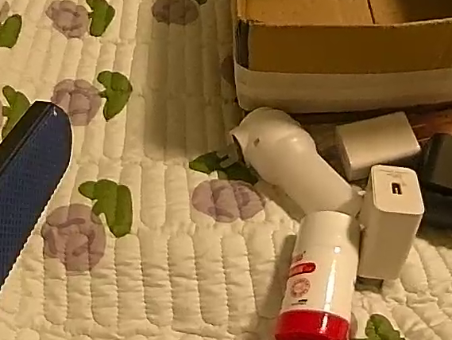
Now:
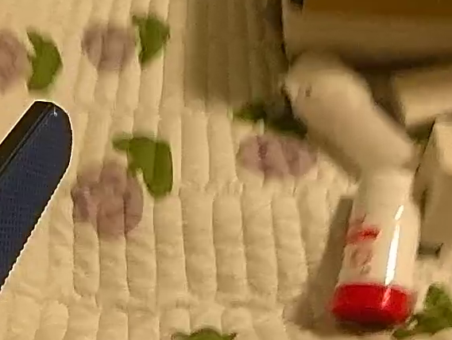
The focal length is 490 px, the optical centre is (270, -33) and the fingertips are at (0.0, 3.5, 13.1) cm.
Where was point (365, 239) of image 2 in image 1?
[303, 273]
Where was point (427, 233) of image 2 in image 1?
[365, 268]
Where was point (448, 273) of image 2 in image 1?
[390, 305]
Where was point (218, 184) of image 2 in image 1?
[174, 225]
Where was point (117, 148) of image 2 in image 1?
[83, 193]
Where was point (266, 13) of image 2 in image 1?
[222, 71]
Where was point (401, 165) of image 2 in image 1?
[340, 207]
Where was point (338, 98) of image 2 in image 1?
[282, 147]
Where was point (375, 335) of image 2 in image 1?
out of view
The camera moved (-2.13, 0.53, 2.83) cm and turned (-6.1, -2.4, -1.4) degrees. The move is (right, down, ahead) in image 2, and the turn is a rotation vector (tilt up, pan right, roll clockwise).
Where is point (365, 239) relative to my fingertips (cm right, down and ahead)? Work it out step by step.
Match in image 1: (303, 273)
Lens distortion: too large to triangulate
Depth ~ 19.9 cm
Right of the camera ~ 4.4 cm
Down from the camera ~ 12.5 cm
From the fingertips = (right, down, depth) - fingertips = (4.4, 12.5, 19.9) - (0.0, 3.5, 13.1) = (4.4, 9.0, 6.8) cm
Between the fingers? no
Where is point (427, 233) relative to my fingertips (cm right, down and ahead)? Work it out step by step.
Match in image 1: (365, 268)
Lens distortion: too large to triangulate
Depth ~ 21.8 cm
Right of the camera ~ 8.2 cm
Down from the camera ~ 13.8 cm
From the fingertips = (right, down, depth) - fingertips = (8.2, 13.8, 21.8) - (0.0, 3.5, 13.1) = (8.2, 10.3, 8.7) cm
Between the fingers? no
